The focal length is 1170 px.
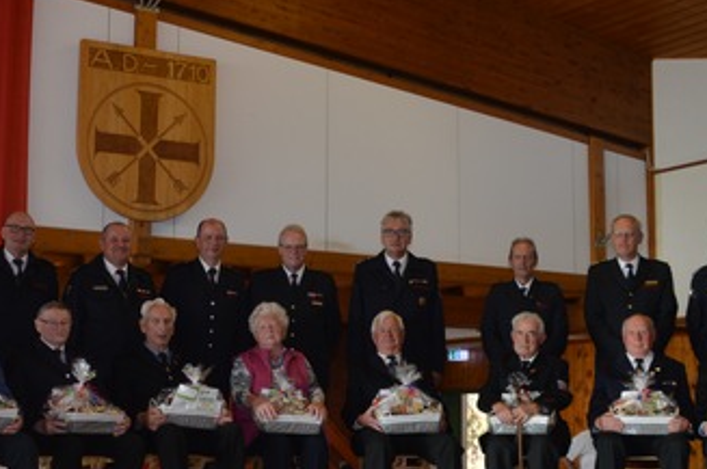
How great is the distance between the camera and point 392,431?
565cm

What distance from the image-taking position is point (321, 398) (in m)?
5.57

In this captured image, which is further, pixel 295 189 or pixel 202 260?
pixel 295 189

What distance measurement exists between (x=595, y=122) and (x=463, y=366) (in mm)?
2660

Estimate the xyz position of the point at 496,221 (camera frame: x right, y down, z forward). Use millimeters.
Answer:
(1262, -110, 10514)

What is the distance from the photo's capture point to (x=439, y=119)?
1017 cm

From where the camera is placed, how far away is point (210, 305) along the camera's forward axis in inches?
239

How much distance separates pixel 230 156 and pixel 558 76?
3719 mm

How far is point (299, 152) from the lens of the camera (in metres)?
9.30

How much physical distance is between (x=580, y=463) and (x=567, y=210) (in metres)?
4.78

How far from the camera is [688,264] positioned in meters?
11.5

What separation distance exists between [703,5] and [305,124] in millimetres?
3959

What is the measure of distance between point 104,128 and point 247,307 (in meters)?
2.57

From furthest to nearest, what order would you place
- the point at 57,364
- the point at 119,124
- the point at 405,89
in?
the point at 405,89, the point at 119,124, the point at 57,364

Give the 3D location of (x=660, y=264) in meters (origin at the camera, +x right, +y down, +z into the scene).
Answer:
(1.75, 0.18, 6.79)

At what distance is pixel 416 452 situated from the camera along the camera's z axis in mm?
5879

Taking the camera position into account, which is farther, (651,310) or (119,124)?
(119,124)

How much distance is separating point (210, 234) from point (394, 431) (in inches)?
55.8

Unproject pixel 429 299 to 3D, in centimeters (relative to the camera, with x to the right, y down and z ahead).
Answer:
(40, 35, 632)

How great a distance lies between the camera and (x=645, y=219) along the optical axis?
38.5 feet

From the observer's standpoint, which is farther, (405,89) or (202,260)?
(405,89)

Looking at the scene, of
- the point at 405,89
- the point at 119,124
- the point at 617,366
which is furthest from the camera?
the point at 405,89

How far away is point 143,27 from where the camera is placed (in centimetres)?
848
